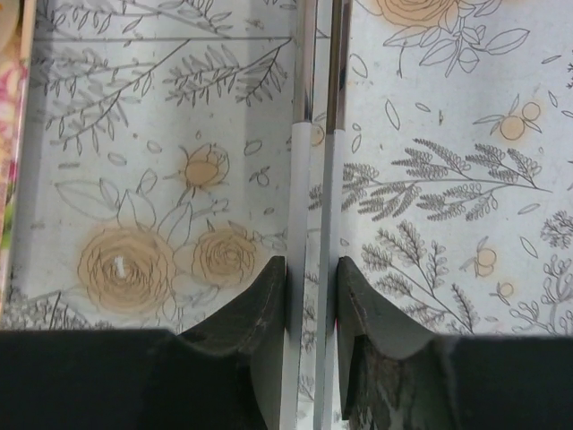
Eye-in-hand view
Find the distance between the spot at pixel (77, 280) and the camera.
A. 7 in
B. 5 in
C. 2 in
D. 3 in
A
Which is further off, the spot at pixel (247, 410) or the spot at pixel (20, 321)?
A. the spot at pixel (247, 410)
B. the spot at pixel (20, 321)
B
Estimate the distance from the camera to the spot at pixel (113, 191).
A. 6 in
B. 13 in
A
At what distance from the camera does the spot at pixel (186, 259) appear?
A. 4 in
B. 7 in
B
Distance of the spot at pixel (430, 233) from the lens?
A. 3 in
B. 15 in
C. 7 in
C
